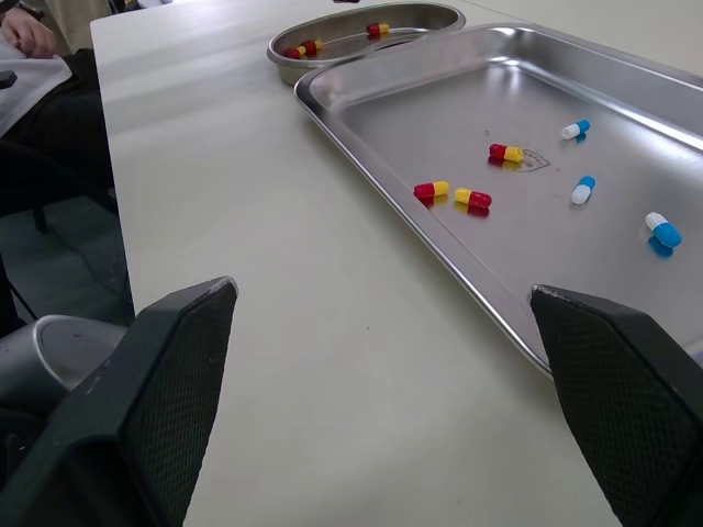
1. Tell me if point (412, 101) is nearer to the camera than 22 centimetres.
no
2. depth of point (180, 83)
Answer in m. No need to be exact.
about 0.38 metres
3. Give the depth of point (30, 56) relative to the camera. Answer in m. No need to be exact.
about 1.03 metres
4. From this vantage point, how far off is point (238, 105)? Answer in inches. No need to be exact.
about 13 inches
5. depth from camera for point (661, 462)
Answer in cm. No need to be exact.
about 6 centimetres
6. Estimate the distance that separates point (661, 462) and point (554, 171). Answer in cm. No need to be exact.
about 21 centimetres
